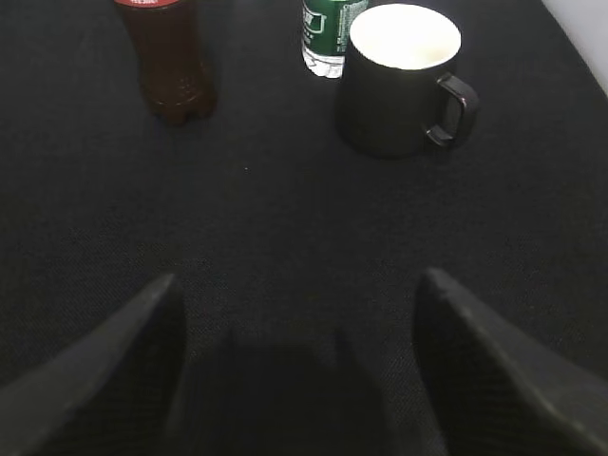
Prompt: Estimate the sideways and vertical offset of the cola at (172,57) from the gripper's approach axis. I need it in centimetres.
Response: 9.1 to the left / 3.3 up

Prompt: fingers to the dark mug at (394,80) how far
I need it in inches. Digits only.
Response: 10.0

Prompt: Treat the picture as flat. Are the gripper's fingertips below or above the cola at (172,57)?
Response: below

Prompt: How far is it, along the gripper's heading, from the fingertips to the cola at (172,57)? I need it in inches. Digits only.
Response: 10.6

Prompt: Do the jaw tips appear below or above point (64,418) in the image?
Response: above

